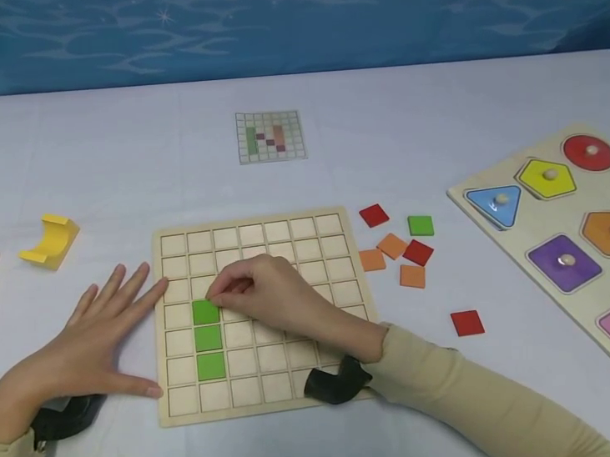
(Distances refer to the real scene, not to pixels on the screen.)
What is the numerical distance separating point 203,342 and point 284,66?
42.4 centimetres

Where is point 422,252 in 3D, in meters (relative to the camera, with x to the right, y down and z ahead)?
(0.126, 0.029, 0.449)

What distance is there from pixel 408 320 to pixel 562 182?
26.4 centimetres

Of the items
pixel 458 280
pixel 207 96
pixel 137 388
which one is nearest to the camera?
pixel 137 388

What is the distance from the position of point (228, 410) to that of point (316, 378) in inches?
3.53

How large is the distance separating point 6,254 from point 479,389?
496 millimetres

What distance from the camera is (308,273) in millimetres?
429

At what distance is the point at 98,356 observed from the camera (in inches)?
13.40

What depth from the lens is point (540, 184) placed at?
0.489 m

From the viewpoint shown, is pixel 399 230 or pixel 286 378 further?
pixel 399 230

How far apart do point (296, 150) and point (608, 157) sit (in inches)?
14.53

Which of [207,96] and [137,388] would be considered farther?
[207,96]

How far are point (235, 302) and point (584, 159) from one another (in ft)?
1.477

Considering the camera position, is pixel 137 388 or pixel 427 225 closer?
pixel 137 388

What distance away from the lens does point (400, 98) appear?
0.558 m

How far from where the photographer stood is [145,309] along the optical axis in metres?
0.390

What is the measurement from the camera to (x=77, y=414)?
32.6 centimetres

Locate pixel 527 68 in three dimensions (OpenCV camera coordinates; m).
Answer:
(0.304, -0.245, 0.585)

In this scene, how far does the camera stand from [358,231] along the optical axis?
0.458 metres

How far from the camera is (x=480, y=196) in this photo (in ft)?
1.574

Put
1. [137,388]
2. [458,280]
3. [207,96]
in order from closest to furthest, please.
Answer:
[137,388], [458,280], [207,96]

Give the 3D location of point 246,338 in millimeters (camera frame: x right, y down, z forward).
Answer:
(-58, 123, 391)

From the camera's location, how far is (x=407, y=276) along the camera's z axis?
435 mm
